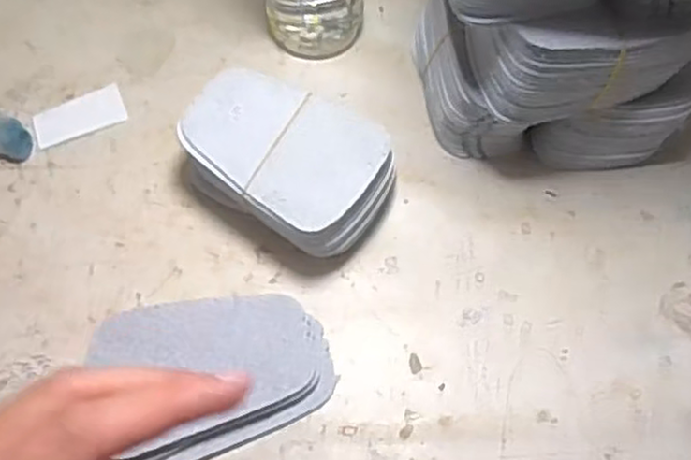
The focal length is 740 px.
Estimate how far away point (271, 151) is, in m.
0.367
